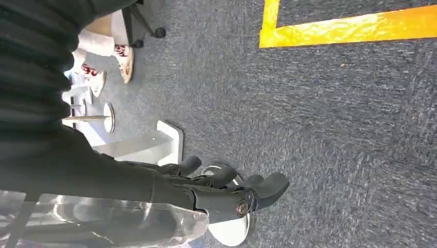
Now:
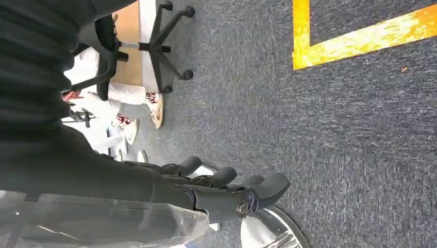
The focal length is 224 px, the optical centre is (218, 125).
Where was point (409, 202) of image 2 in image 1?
[326, 170]
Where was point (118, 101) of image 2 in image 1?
[83, 49]
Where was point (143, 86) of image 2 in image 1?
[112, 37]
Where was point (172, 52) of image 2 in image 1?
[146, 5]
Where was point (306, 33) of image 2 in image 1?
[274, 14]
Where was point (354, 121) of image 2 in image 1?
[300, 102]
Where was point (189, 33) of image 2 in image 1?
out of view
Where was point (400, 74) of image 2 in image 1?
[339, 68]
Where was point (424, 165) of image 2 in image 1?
[341, 143]
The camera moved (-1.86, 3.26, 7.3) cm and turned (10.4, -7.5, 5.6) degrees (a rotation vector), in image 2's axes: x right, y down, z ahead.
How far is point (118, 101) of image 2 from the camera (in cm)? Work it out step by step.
In image 1: (83, 49)
Lens distortion: small
Corrected for the turn = (83, 49) rotated by (-10.4, 7.5, -5.6) degrees = (120, 106)
Parallax in y = 106 - 101 = 5 px, too small to triangulate
Depth ~ 165.2 cm
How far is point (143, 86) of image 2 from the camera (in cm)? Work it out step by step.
In image 1: (112, 37)
Lens distortion: small
Corrected for the turn = (112, 37) rotated by (-10.4, 7.5, -5.6) degrees = (145, 93)
Parallax in y = 93 - 86 = 7 px, too small to triangulate
Depth ~ 178.8 cm
